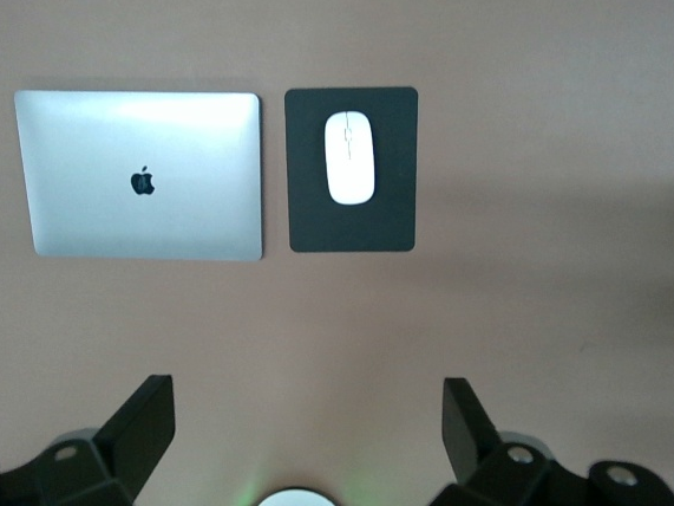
the white mouse left/right of gripper: right
end effector approach offset of the white mouse: 39.8 centimeters
tool-frame up/down offset to the white mouse: 11.1 centimeters up
